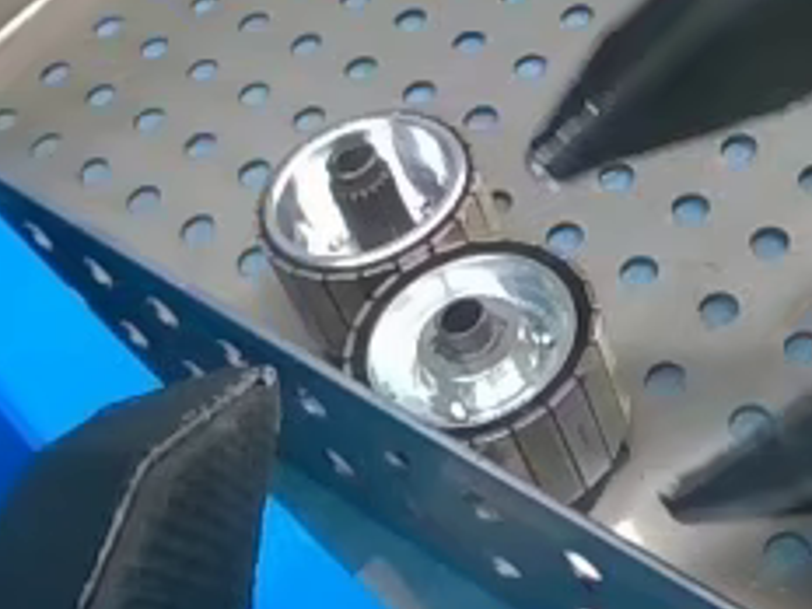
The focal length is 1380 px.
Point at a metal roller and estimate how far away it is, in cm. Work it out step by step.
Position in the image: (481, 337)
Edge pixels: (392, 283), (626, 417)
Span in pixels = √((626 - 392)² + (417 - 283)²) = 270 px
Actual span ≈ 3.7 cm
Depth = focal length · actual span / span in pixels = 1380 · 3.7 / 270 = 18.9 cm
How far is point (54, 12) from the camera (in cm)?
28.7
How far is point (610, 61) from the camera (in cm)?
14.9
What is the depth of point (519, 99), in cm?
24.4
